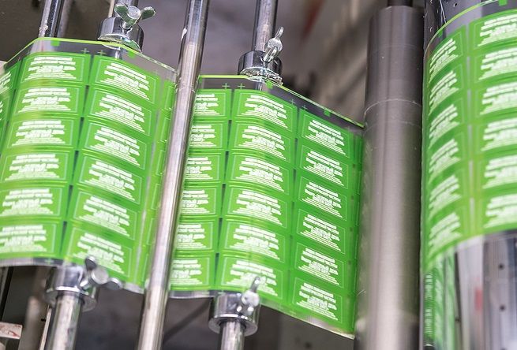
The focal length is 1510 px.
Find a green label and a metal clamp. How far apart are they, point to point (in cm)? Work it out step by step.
Green label: pixel (43, 132), depth: about 158.7 cm
Metal clamp: pixel (80, 282), depth: about 150.7 cm
Offset across the image: about 16.0 cm
Depth offset = 158.7 - 150.7 = 8.0 cm
Total distance = sqrt(offset across the image^2 + depth offset^2) = sqrt(16.0^2 + 8.0^2) = 17.9 cm
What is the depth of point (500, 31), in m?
1.57
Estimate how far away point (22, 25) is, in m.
1.86
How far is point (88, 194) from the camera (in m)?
1.55
